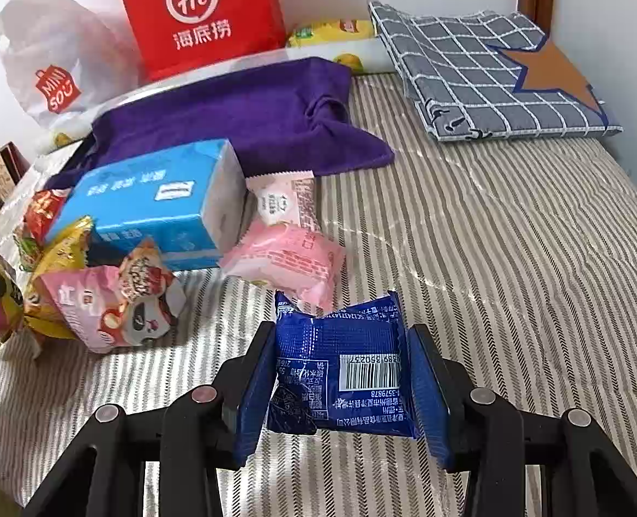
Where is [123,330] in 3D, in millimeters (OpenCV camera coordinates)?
(-109, 41, 162)

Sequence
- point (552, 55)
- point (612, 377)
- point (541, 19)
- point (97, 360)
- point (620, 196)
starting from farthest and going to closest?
point (541, 19)
point (552, 55)
point (620, 196)
point (97, 360)
point (612, 377)

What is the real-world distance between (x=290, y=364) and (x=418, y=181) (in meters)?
0.202

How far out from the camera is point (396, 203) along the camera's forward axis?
9.71 inches

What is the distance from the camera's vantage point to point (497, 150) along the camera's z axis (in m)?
0.276

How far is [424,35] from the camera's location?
1.217 ft

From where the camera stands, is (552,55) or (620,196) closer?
(620,196)

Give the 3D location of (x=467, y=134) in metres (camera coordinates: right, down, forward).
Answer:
(0.133, -0.111, 0.265)

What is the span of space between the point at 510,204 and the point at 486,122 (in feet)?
0.298

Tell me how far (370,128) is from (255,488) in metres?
0.318

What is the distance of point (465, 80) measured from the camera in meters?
0.311

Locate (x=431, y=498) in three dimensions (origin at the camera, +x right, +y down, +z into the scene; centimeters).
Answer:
(5.2, 11.7, 12.5)

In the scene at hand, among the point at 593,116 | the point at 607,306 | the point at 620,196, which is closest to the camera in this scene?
the point at 607,306

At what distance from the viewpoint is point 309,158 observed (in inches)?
10.51

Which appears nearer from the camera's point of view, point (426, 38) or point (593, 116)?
point (593, 116)

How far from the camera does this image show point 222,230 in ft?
0.725

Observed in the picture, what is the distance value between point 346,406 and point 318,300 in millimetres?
94

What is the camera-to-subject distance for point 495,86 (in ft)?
0.990

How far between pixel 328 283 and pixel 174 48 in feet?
1.522

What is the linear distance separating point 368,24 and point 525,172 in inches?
14.76

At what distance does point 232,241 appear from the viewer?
9.28 inches

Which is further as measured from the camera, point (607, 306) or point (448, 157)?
point (448, 157)

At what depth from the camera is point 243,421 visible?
0.071 meters
